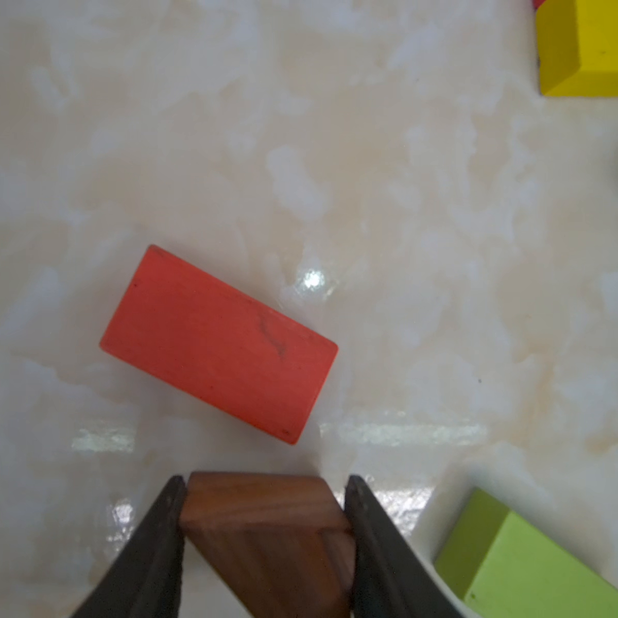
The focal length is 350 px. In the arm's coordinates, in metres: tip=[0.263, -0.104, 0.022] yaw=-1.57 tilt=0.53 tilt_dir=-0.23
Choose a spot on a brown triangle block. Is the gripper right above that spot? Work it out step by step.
Brown triangle block: at (263, 514)
Where the gripper would land: (268, 497)
Offset right in the image ~ -0.004 m
Offset up in the image ~ 0.004 m
Image right, in the arm's axes = (cos(yaw), sin(yaw)) = (cos(-1.57), sin(-1.57)) = (0.001, -1.000)
Image up, in the arm's axes = (-sin(yaw), cos(yaw)) = (1.000, 0.001)
Move = offset right * image right + offset up * image up = -0.004 * (0.001, -1.000) + 0.004 * (1.000, 0.001) = (0.004, 0.004) m
New position = tip + move = (0.263, -0.104) + (0.004, 0.004) = (0.267, -0.100) m
Length of the move = sqrt(0.004**2 + 0.004**2) = 0.006 m
Lined up (within 0.02 m)? 0.006 < 0.02, so yes
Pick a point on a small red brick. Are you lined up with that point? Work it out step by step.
Small red brick: at (217, 343)
Where the gripper would land: (268, 497)
Offset right in the image ~ -0.015 m
Offset up in the image ~ 0.040 m
Image right, in the arm's axes = (cos(yaw), sin(yaw)) = (cos(-1.57), sin(-1.57)) = (0.001, -1.000)
Image up, in the arm's axes = (-sin(yaw), cos(yaw)) = (1.000, 0.001)
Move = offset right * image right + offset up * image up = -0.015 * (0.001, -1.000) + 0.040 * (1.000, 0.001) = (0.040, 0.015) m
New position = tip + move = (0.263, -0.104) + (0.040, 0.015) = (0.303, -0.089) m
Length of the move = sqrt(0.040**2 + 0.015**2) = 0.043 m
Lined up (within 0.02 m)? 0.043 >= 0.02, so no
